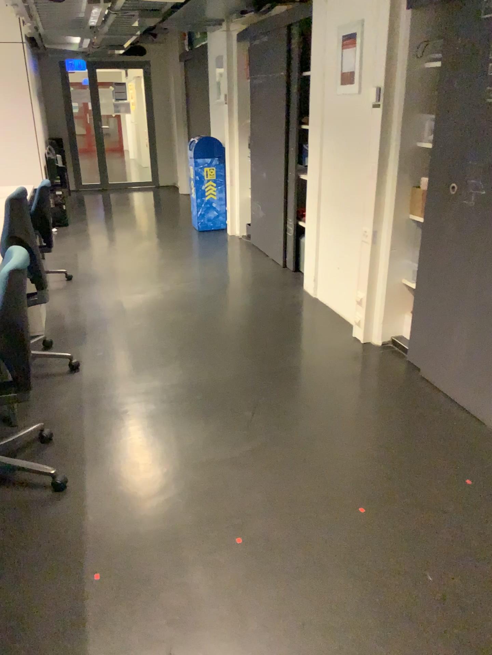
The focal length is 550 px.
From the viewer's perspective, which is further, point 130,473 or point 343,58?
point 343,58

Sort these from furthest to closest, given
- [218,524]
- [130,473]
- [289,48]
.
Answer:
[289,48], [130,473], [218,524]

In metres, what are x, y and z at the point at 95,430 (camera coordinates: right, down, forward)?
(-0.72, 0.53, 2.63)

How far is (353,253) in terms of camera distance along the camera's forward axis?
3693 millimetres

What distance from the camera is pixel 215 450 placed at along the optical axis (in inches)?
97.6

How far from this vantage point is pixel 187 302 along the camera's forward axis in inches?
168

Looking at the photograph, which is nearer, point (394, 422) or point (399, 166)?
point (394, 422)

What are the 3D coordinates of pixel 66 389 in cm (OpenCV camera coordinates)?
(-98, 38, 299)

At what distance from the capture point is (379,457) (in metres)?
2.40

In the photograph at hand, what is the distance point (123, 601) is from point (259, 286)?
3.16 meters

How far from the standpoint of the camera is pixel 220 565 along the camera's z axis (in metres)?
1.85

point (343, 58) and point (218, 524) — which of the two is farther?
point (343, 58)

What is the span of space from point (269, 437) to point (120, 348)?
1.35m

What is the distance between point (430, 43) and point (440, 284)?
127 cm

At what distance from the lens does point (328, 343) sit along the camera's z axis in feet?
11.6

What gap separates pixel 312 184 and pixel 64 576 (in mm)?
3125

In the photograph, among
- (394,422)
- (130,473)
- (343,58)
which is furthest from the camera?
(343,58)

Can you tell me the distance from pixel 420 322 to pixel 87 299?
2571 millimetres

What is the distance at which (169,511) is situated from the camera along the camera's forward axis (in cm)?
210

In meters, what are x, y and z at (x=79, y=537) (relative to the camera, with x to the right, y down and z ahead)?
(-0.60, 0.79, 1.98)

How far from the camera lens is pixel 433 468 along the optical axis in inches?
91.3

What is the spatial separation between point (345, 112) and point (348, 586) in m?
2.84

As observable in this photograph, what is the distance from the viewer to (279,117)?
189 inches
